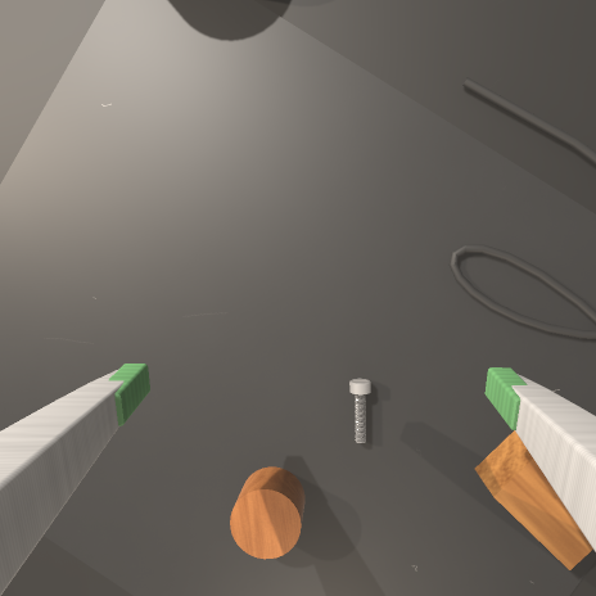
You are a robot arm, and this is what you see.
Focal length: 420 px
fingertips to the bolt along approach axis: 0.05 metres.
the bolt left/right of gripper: Right.
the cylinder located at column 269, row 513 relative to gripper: 0.02 metres to the left / 0.08 metres down / 0.03 metres forward.
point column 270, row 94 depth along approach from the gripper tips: 0.09 metres.
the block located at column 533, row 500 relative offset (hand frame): 0.09 metres to the right / 0.07 metres down / 0.02 metres forward.
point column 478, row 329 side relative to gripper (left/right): Right.
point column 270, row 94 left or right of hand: Left.
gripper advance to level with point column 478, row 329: 0.06 metres.
